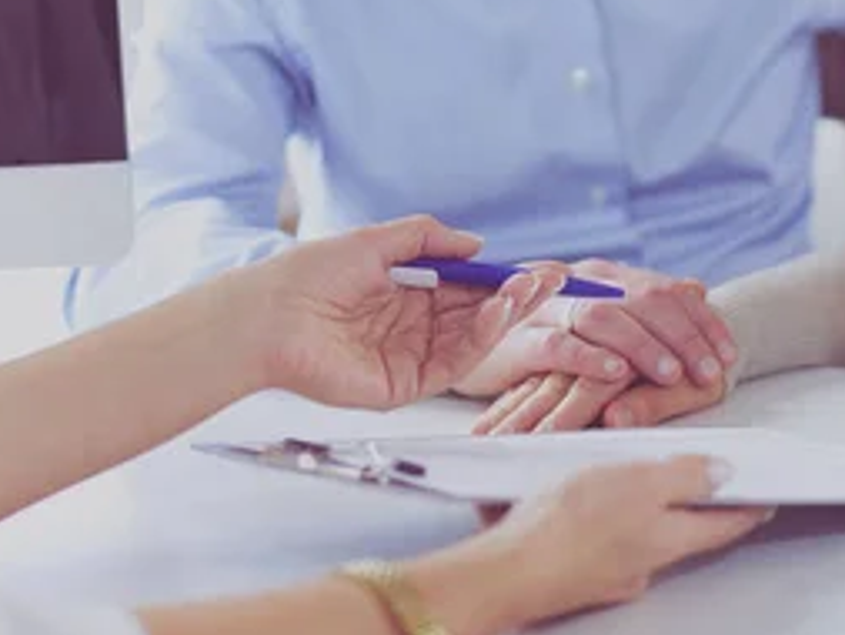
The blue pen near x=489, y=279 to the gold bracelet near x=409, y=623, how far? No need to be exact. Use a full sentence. In the real scene, the blue pen near x=489, y=279 and the gold bracelet near x=409, y=623 are separated by 0.5 meters, point to point.
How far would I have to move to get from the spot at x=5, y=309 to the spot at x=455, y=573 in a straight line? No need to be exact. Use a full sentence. A string stretched from the spot at x=5, y=309 to the spot at x=455, y=573 would measure 1.1 meters.
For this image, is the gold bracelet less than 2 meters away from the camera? yes
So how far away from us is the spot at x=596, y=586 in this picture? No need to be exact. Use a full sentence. The estimated depth of the spot at x=596, y=586 from the camera is 1.4 meters.
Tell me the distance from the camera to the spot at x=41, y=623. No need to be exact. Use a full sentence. The spot at x=41, y=623 is at a depth of 1.2 meters.
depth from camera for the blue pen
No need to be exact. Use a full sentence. The distance between the lens and the blue pen is 1.8 meters.
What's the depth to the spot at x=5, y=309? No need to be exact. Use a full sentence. From the viewpoint of this photo, the spot at x=5, y=309 is 2.4 meters away.
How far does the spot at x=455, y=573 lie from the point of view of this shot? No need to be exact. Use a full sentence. Measured from the camera, the spot at x=455, y=573 is 1.4 meters away.
